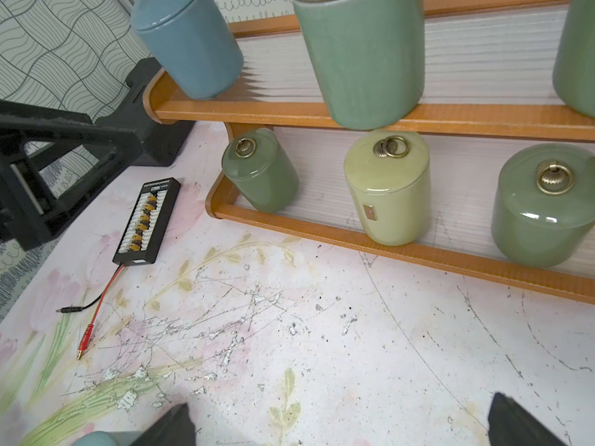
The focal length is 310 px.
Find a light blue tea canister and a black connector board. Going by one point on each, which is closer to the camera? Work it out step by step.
Light blue tea canister: pixel (176, 19), depth: about 26.4 cm
Black connector board: pixel (152, 210), depth: about 50.2 cm
Comparison: 26.4 < 50.2
Closer to the camera: light blue tea canister
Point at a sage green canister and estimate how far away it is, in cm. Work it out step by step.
Position in the image: (256, 164)
Opposite edges: (236, 186), (287, 156)
Size in pixels = sqrt((287 - 236)^2 + (186 - 156)^2) = 59 px
Physical size: about 6.9 cm
Depth = focal length * physical size / size in pixels = 310 * 6.9 / 59 = 36.3 cm
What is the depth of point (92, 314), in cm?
46.3
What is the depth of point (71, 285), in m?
0.507
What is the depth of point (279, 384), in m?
0.330
